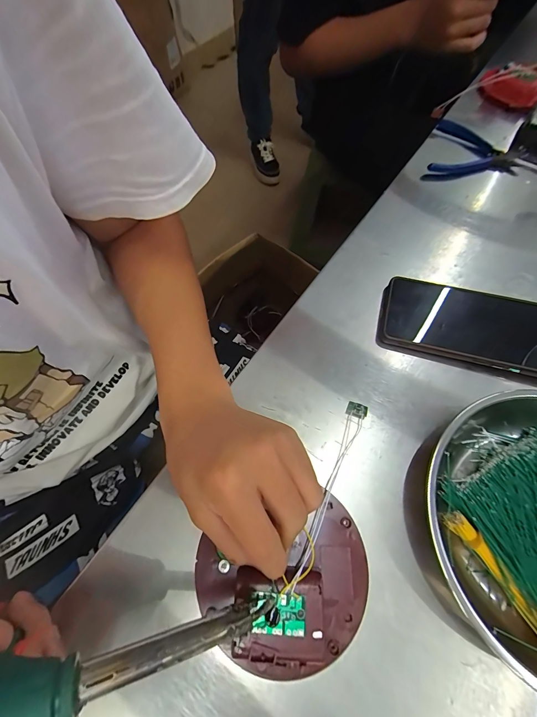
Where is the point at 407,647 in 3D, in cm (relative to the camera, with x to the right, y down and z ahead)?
(9.4, 19.6, 21.0)

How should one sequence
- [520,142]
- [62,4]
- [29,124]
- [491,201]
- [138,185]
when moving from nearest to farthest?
[62,4], [29,124], [138,185], [520,142], [491,201]

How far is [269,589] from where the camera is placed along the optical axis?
8.15 inches

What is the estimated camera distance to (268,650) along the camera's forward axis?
0.20 meters

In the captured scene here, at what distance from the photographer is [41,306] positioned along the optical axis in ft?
0.70

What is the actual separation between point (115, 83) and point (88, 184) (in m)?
0.07

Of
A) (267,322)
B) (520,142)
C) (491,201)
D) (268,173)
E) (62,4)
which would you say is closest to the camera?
(62,4)

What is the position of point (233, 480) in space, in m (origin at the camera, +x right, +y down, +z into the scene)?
(-0.020, 0.068, 0.174)

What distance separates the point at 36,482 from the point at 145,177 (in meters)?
0.35

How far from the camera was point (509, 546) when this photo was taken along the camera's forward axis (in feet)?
0.72

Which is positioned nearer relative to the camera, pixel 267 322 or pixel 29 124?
pixel 29 124

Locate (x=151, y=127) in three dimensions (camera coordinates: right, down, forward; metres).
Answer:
(-0.073, -0.145, 0.194)

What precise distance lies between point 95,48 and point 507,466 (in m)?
0.36

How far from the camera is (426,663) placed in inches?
8.12

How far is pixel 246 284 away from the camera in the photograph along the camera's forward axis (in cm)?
104.9

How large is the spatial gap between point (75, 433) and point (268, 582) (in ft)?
0.86

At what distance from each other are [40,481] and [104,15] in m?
0.41

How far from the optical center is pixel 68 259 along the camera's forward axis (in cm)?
25.1

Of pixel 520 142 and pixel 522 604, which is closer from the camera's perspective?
pixel 522 604

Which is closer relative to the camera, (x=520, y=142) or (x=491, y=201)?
(x=520, y=142)

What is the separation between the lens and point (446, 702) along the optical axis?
0.650 ft

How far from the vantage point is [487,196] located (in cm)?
45.6

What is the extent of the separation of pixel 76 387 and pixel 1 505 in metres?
0.20
